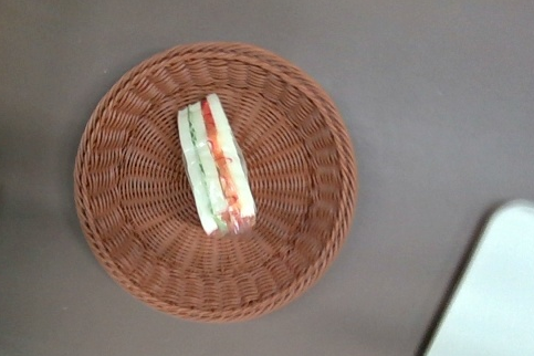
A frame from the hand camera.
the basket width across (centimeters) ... 30
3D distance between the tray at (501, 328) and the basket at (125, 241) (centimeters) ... 47
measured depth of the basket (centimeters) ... 49
